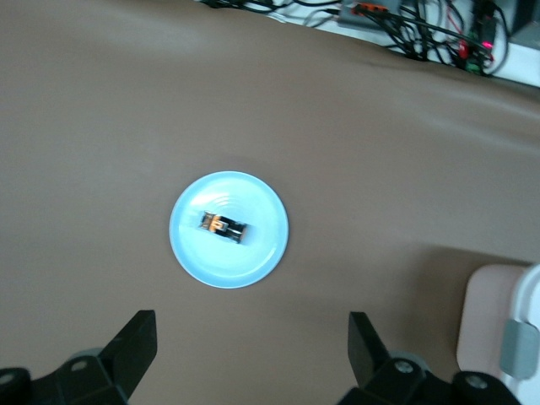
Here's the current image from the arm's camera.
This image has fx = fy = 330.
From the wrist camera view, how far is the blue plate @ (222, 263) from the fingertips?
14.7 inches.
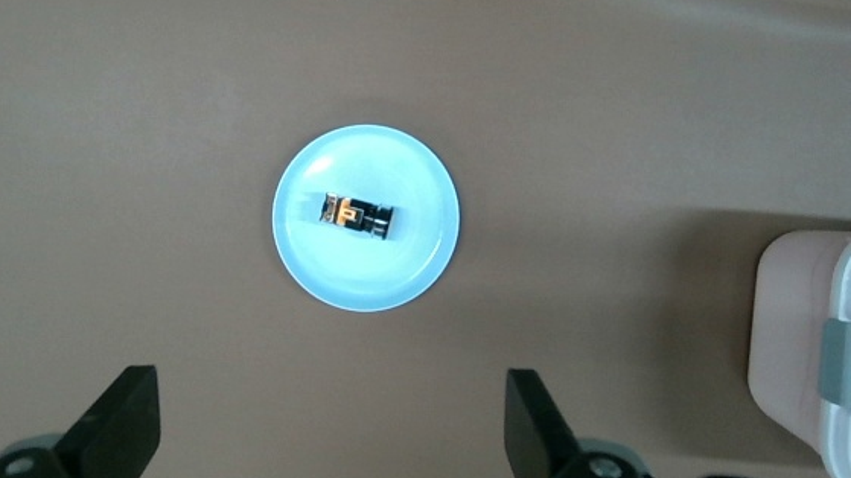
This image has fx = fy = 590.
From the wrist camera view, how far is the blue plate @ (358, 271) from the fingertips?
17.3 inches.
